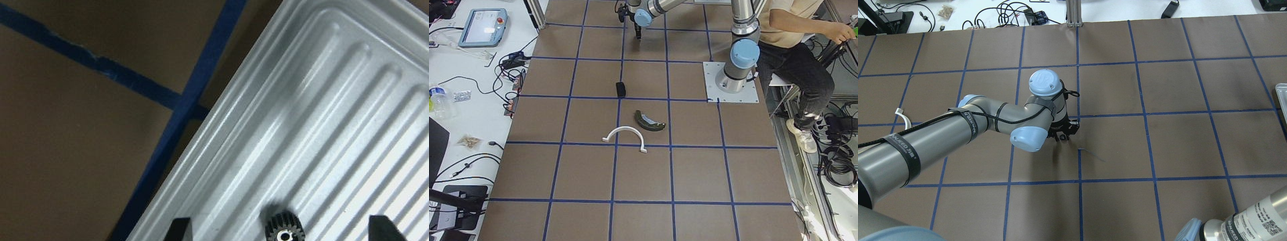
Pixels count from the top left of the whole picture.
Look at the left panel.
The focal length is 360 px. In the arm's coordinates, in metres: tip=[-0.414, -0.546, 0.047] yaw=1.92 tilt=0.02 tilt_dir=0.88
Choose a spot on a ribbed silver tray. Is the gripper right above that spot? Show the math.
Ribbed silver tray: pixel (375, 131)
Where the gripper would land: (272, 191)
Gap right in the picture ≈ 0.057 m
Gap up in the picture ≈ 0.034 m
Picture right, in the arm's axes = (cos(yaw), sin(yaw)) = (cos(1.92), sin(1.92)) = (-0.342, 0.940)
Picture up, in the arm's axes = (-sin(yaw), cos(yaw)) = (-0.940, -0.342)
Move = gap right × picture right + gap up × picture up = 0.057 × (-0.342, 0.940) + 0.034 × (-0.940, -0.342) = (-0.051, 0.042) m
Target = tip + move = (-0.414, -0.546) + (-0.051, 0.042) = (-0.465, -0.504) m
Length of the move = √((-0.051)² + 0.042²) = 0.066 m
Lined up (within 0.02 m)? 0.066 ≥ 0.02, so no
